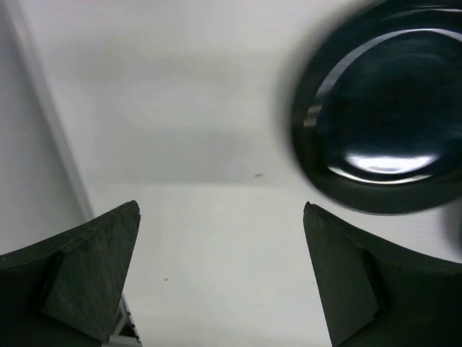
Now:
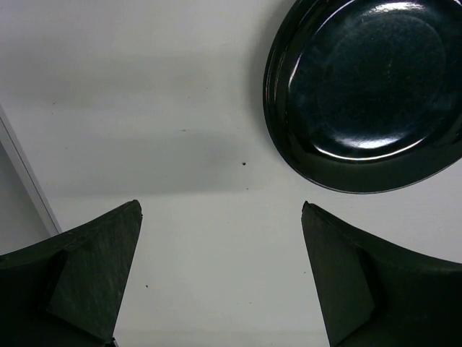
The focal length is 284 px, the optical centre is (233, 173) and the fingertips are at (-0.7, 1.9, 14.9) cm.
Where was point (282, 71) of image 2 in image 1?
[311, 86]
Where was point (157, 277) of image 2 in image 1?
[175, 269]
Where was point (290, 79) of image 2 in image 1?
[316, 94]
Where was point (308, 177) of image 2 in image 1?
[321, 190]
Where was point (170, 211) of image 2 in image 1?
[189, 203]
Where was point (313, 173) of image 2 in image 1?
[326, 187]
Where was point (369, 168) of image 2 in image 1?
[380, 191]
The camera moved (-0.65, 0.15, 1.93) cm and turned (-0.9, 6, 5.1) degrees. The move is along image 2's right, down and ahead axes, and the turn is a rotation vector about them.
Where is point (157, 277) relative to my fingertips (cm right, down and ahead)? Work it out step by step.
Same point in image 1: (175, 269)
Lens distortion: small
Without the rotation = (175, 269) rotated by (0.9, -6, -5.1) degrees = (153, 273)
Disparity in x = 153 − 157 = -4 px, too small to triangulate
Depth ≈ 28.7 cm
Right of the camera = (x − centre x) × depth ÷ focal length = (157 − 233) × 28.7 ÷ 284 = -7.7 cm
Down from the camera = (y − centre y) × depth ÷ focal length = (277 − 173) × 28.7 ÷ 284 = 10.5 cm
Offset = (right, down, depth) − fingertips = (-7.7, 10.5, 28.7) − (-0.7, 1.9, 14.9) = (-7.0, 8.6, 13.8) cm
Between the fingers? no
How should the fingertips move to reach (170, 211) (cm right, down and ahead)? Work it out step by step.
Same point in image 1: (189, 203)
Lens distortion: small
Without the rotation = (189, 203) rotated by (0.9, -6, -5.1) degrees = (161, 204)
Disparity in x = 161 − 170 = -9 px, too small to triangulate
Depth ≈ 24.1 cm
Right of the camera = (x − centre x) × depth ÷ focal length = (170 − 233) × 24.1 ÷ 284 = -5.3 cm
Down from the camera = (y − centre y) × depth ÷ focal length = (211 − 173) × 24.1 ÷ 284 = 3.2 cm
Offset = (right, down, depth) − fingertips = (-5.3, 3.2, 24.1) − (-0.7, 1.9, 14.9) = (-4.6, 1.3, 9.2) cm
Between the fingers? no
